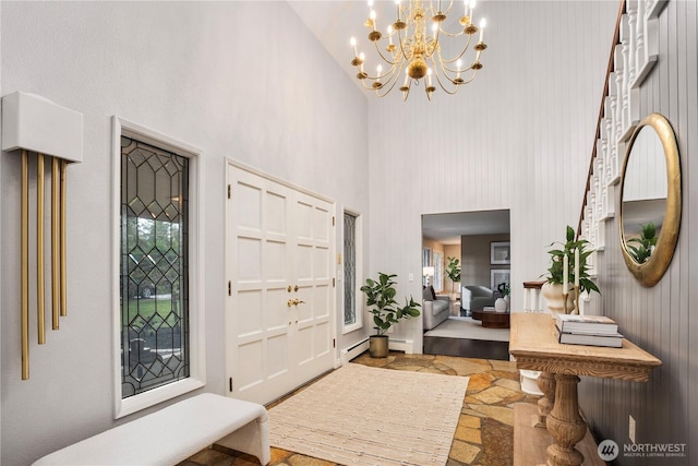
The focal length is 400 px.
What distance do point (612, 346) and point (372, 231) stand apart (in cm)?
454

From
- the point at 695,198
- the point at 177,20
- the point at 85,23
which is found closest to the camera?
the point at 695,198

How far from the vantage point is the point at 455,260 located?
52.1 feet

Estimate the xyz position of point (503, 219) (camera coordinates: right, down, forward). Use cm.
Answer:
(320, -27, 828)

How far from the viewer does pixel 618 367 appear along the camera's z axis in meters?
1.56

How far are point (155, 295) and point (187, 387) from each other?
0.66 m

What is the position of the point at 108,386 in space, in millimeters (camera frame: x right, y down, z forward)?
(-1296, 828, 2154)

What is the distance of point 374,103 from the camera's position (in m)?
6.18

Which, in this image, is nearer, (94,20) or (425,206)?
(94,20)

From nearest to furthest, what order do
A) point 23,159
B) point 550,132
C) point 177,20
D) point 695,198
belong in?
1. point 695,198
2. point 23,159
3. point 177,20
4. point 550,132

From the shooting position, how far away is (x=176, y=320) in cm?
274

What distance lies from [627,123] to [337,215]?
350cm

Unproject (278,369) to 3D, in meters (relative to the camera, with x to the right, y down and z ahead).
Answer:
(-0.66, 1.28, 3.74)

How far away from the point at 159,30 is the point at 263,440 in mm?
2667

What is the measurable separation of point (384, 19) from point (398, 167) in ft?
6.70

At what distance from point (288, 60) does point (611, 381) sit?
12.5 ft

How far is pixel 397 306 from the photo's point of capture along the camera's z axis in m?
5.82

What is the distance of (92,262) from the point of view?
6.90 ft

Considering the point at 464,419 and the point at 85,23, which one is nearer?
the point at 85,23

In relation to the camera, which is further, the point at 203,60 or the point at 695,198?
the point at 203,60

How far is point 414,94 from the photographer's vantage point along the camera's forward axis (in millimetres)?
5949

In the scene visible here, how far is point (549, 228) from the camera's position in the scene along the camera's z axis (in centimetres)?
510

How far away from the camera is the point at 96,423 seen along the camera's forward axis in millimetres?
2086
